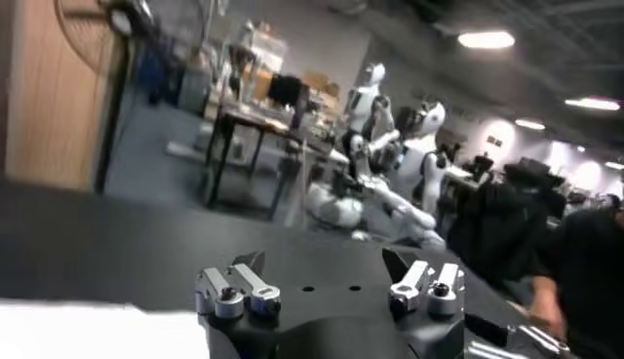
Relative to the camera, the surface at <218, 140> sits at a depth of three hundred eighty-two centimetres.
Comparing the surface at <515, 211> with the surface at <498, 64>, the object at greater depth is the surface at <498, 64>.
Of the surface at <597, 150> and the surface at <280, 102>, the one sitting further away is the surface at <597, 150>.
Measured from the camera, the surface at <306, 203> is three hundred eleven centimetres away.
Straight-line distance, the surface at <218, 140> to the surface at <515, 211>: three hundred seven centimetres.
